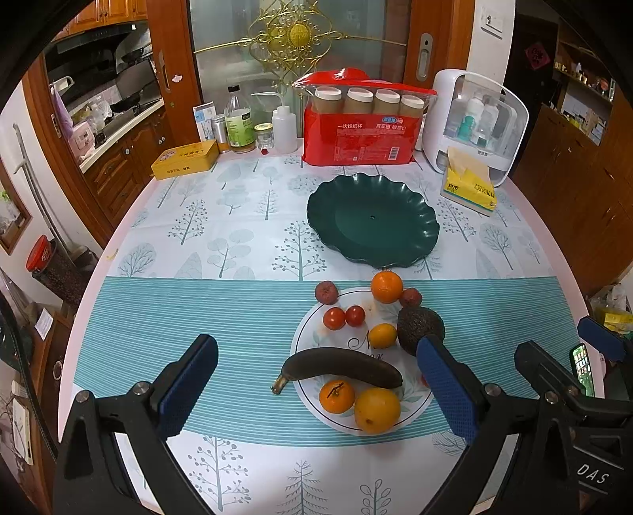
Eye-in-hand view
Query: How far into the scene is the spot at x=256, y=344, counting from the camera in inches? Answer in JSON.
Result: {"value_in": 11.8}
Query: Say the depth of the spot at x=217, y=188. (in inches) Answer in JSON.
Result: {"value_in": 19.7}
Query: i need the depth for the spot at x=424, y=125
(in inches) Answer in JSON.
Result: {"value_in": 21.5}
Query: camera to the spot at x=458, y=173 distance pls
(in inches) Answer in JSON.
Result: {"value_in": 17.7}
